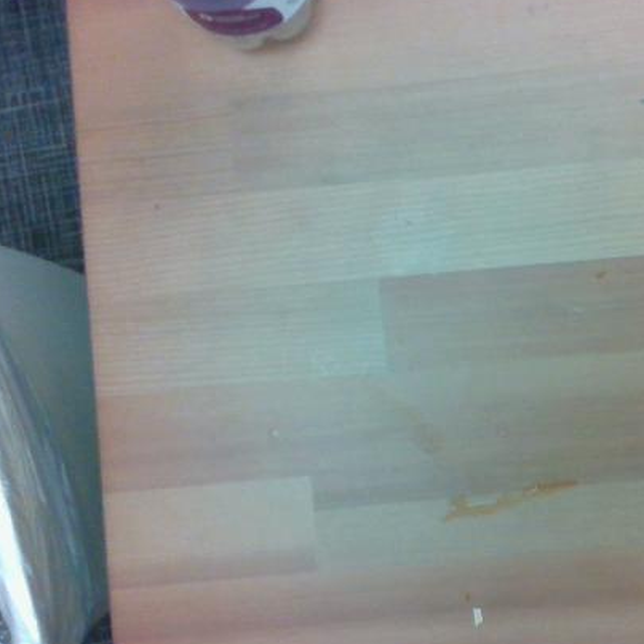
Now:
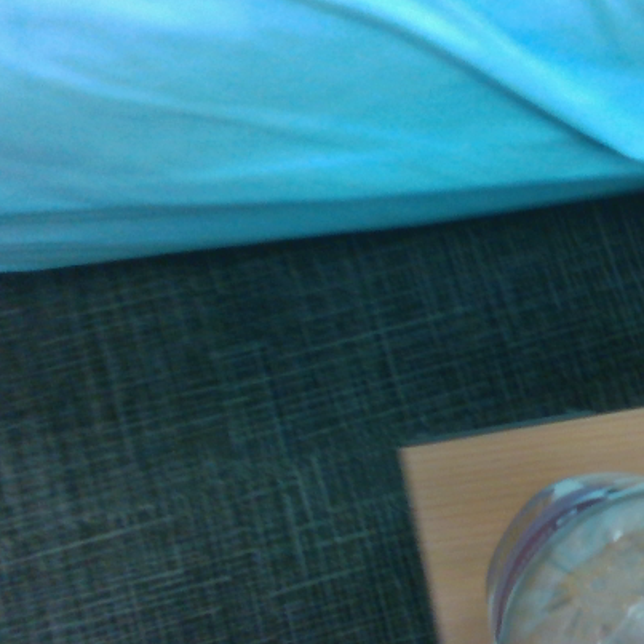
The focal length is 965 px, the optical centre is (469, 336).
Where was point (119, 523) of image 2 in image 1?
[20, 101]
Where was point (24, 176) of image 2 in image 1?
out of view
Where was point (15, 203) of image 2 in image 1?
out of view
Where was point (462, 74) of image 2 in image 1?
out of view
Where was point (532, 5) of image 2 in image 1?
out of view
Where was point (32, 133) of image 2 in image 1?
out of view
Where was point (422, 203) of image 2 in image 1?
out of view
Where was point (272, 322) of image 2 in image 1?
out of view
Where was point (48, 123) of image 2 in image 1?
out of view
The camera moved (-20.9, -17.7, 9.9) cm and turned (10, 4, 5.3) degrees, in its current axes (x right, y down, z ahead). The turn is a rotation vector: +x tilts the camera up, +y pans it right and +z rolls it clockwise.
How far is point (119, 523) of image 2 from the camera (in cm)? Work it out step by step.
Same point in image 1: (20, 101)
Lens distortion: small
Corrected for the turn = (20, 101) rotated by (-10, -4, -5.3) degrees = (-66, 314)
Disparity in y = 314 - 523 = -209 px
Pixels from centre = 314 - 336 = -22 px
Depth = (focal length * move down - pixels from centre * move ahead) / disparity = (965 * (-17.7) - (-22) * 9.9) / (-209) = (-17080.5 - (-217.8)) / (-209) = -16862.7 / (-209) = 80.7 cm
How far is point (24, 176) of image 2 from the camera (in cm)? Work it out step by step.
Same point in image 1: out of view, so can't triangulate
Depth by eye: about 55.3 cm
